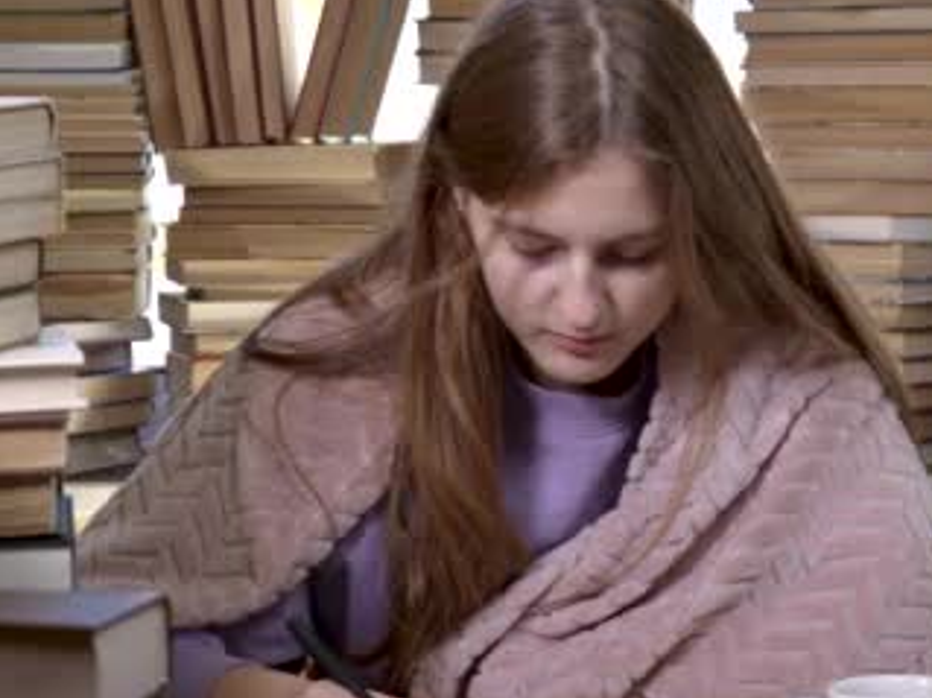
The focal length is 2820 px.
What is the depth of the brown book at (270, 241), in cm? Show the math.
Edges: (167, 241), (368, 241)
True size ≈ 26.0 cm
Size in the image = 368 - 167 = 201 px
Distance from the camera = focal length * true size / size in the image = 2820 * 26.0 / 201 = 364.8 cm
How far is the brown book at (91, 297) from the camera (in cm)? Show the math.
Edges: (40, 297), (142, 296)
True size ≈ 13.4 cm
Size in the image = sqrt((142 - 40)^2 + (297 - 296)^2) = 102 px
Distance from the camera = focal length * true size / size in the image = 2820 * 13.4 / 102 = 370.5 cm
